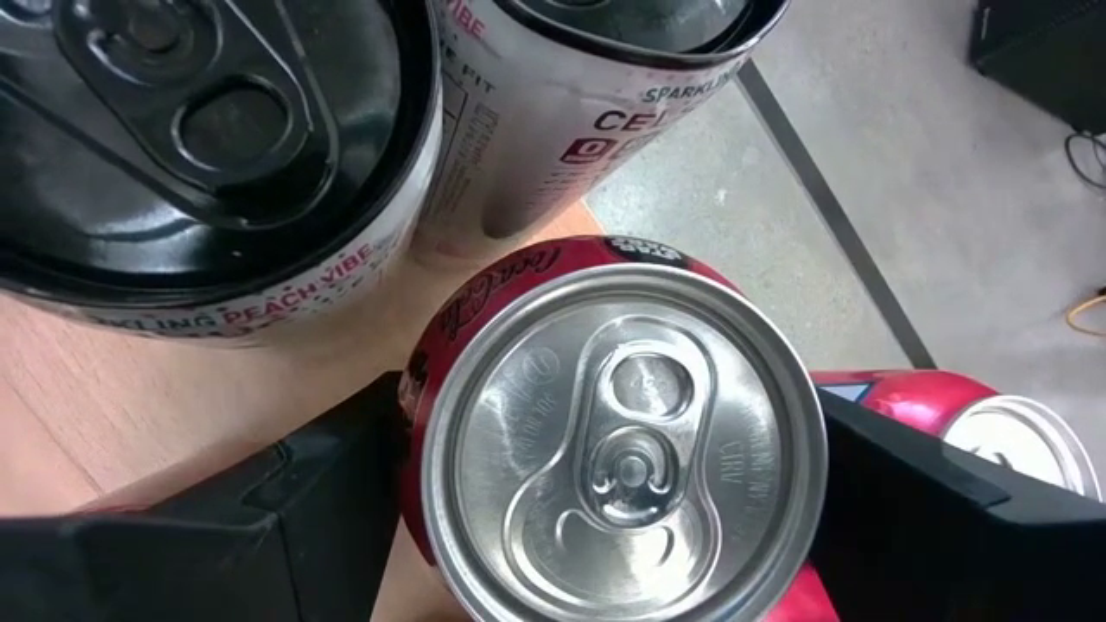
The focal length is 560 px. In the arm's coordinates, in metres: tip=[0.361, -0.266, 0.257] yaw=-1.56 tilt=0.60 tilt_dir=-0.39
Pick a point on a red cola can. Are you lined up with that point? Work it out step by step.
Red cola can: pixel (622, 456)
Spot straight below the gripper: (603, 402)
Offset right in the picture ≈ -0.009 m (as if seen from straight overhead; perspective puts the point's pixel right of the landing spot)
Offset up in the picture ≈ -0.008 m
Picture right, in the arm's axes = (cos(yaw), sin(yaw)) = (cos(-1.56), sin(-1.56)) = (0.011, -1.000)
Picture up, in the arm's axes = (-sin(yaw), cos(yaw)) = (1.000, 0.011)
Move = offset right · picture right + offset up · picture up = -0.009 · (0.011, -1.000) + (-0.008) · (1.000, 0.011) = (-0.008, 0.009) m
New position = tip + move = (0.361, -0.266) + (-0.008, 0.009) = (0.353, -0.257) m
Length of the move = √((-0.008)² + 0.009²) = 0.012 m
Lined up (within 0.02 m)? 0.012 < 0.02, so yes
